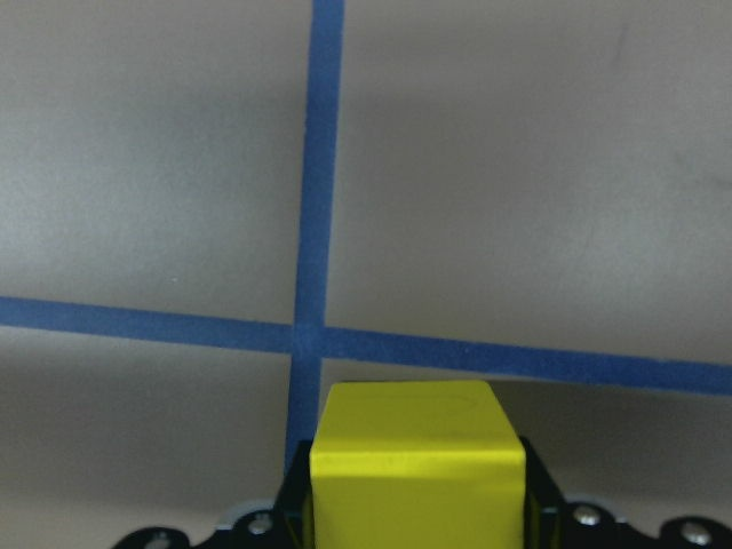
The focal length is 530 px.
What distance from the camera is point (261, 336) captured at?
6.96 inches

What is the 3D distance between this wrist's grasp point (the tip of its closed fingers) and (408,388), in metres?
0.023

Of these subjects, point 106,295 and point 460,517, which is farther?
point 106,295

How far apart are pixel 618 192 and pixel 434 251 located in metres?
0.060

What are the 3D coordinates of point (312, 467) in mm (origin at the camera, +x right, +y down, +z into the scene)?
(-14, 47, 128)

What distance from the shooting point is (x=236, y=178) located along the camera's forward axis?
172 mm

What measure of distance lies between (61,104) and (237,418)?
0.119 meters

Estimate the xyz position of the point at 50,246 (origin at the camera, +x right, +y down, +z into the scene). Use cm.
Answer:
(-10.8, -0.9, 17.9)

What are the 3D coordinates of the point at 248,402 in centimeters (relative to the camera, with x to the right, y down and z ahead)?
(-4.1, 4.4, 17.9)

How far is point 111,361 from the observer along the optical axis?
0.181 meters

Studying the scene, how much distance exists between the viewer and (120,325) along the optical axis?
180mm

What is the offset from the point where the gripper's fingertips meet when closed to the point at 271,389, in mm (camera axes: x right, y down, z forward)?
(-45, -19, 18)

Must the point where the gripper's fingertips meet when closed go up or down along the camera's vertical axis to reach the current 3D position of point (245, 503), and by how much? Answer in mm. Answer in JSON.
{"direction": "down", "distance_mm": 22}

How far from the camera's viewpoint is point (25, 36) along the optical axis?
0.171 m

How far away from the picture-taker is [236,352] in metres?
0.178

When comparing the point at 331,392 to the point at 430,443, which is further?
the point at 331,392

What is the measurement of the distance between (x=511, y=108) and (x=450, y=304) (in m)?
0.065

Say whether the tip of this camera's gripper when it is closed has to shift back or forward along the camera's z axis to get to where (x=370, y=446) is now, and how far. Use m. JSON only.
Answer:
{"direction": "back", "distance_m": 0.031}

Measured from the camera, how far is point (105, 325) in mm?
180

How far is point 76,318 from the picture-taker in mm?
180

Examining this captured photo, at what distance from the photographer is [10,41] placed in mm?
171

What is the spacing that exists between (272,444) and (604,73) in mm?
160

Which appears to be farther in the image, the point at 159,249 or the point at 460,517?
the point at 159,249

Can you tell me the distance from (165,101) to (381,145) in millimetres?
71

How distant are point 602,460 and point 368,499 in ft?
0.298
